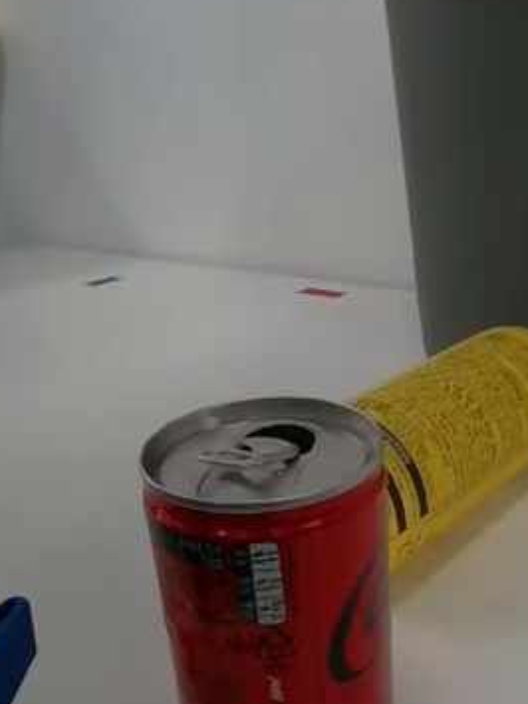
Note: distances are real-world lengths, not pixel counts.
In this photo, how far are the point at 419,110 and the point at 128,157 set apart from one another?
1.687 feet

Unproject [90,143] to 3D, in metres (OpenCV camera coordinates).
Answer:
(-0.198, -0.239, 0.922)

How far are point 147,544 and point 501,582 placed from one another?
0.145 metres

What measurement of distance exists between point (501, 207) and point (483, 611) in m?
0.235

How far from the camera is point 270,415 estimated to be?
0.181 meters

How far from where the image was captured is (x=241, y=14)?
73.5 cm

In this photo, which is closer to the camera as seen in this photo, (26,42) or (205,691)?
(205,691)

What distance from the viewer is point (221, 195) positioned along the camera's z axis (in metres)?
0.817

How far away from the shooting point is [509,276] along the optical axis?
1.412ft

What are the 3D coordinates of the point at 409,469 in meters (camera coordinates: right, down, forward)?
(0.050, 0.040, 0.264)

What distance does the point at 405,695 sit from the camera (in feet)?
0.753

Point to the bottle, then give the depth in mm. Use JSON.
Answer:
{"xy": [465, 435], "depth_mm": 287}

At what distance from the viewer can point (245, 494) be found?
0.148 metres

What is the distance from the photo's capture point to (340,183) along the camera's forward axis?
720 millimetres

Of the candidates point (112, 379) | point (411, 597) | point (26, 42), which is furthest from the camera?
point (26, 42)

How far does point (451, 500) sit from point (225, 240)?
587 mm

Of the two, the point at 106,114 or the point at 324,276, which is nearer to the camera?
the point at 324,276

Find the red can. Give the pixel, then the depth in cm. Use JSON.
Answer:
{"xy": [274, 633], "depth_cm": 15.0}

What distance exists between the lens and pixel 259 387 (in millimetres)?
489
